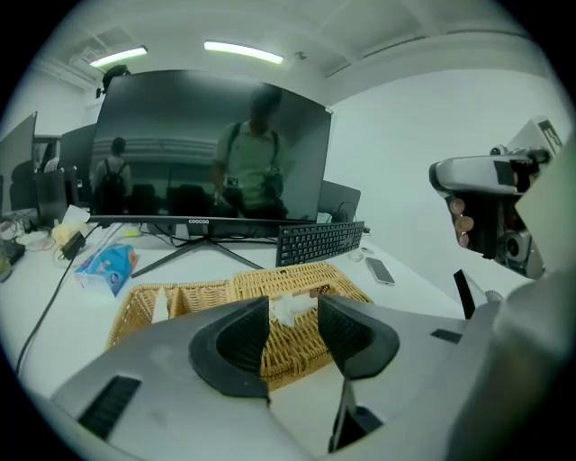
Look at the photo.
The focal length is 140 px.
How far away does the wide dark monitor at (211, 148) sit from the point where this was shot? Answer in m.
0.237 m.

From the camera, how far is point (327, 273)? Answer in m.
0.218 m.

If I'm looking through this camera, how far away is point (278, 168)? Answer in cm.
31.2 cm.

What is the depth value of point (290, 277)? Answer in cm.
19.2 cm.

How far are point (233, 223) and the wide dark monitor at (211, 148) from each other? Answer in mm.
175 mm.

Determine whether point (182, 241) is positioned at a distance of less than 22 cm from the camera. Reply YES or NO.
NO.

